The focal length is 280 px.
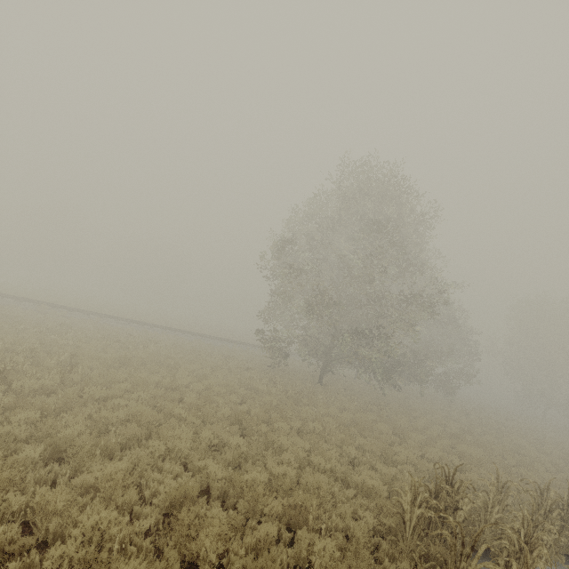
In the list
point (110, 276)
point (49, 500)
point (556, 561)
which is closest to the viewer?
point (49, 500)

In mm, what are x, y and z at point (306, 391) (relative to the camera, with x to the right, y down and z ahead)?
(1367, 6725, 17859)

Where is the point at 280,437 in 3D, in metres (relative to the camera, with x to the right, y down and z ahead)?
(-0.14, 5.18, 9.62)

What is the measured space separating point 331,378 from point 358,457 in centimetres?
1622

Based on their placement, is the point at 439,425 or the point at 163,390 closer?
the point at 163,390

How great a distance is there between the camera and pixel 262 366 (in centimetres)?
2345

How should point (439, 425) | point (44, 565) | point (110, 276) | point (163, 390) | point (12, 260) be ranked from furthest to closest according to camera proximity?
point (110, 276), point (12, 260), point (439, 425), point (163, 390), point (44, 565)

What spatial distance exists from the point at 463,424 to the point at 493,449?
22.2 feet

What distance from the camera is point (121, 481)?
5551mm

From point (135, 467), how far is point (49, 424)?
8.01 ft

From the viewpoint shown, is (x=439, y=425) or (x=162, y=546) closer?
(x=162, y=546)

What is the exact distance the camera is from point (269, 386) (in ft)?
57.0

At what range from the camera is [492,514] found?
729 centimetres

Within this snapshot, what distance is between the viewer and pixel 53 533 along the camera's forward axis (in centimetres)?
455

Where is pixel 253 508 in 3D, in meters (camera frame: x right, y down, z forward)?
(-0.67, 4.93, 6.24)

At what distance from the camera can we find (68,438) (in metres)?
6.58

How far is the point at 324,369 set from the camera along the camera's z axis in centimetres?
2220

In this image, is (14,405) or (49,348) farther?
(49,348)

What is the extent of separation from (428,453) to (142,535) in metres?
11.8

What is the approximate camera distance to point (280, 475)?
294 inches
